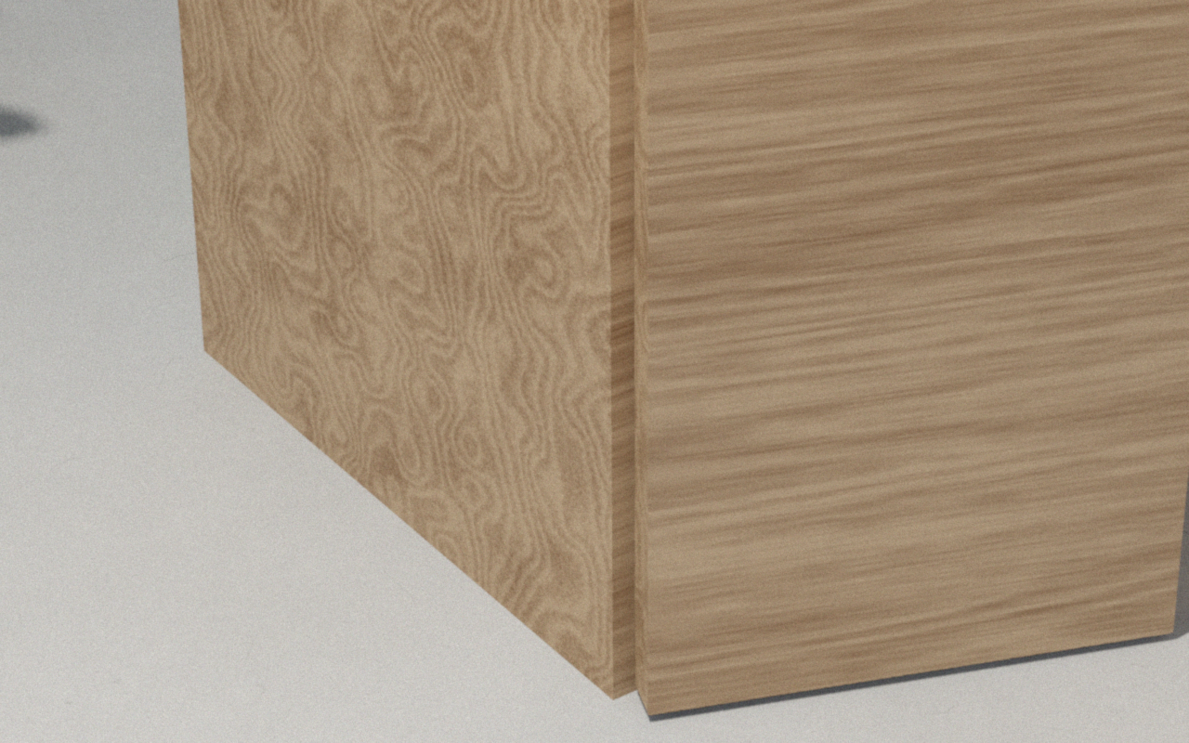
Question: Which is more close to camera, the spot at pixel (359, 81) or the spot at pixel (60, 236)? Reply in plain English.
Answer: Closer: the spot at pixel (359, 81)

Question: Guess how far the spot at pixel (396, 375) is from the lens. Reply in plain English.
Answer: 101.8 cm.

Question: If I'm looking through this camera, how far away is the spot at pixel (1161, 342)? Reply in plain English.
Answer: Estimated at 93.7 cm.

Question: What's the depth to the spot at pixel (458, 87)? Reply in plain English.
Answer: I'd say 93.5 cm.

Question: Give the depth of the spot at pixel (847, 558) relative to the camera. Reply in plain English.
Answer: It's 94.8 cm away.

Question: The spot at pixel (311, 412) is how far from the camera? Reply in plain English.
Answer: Its depth is about 107.2 cm.

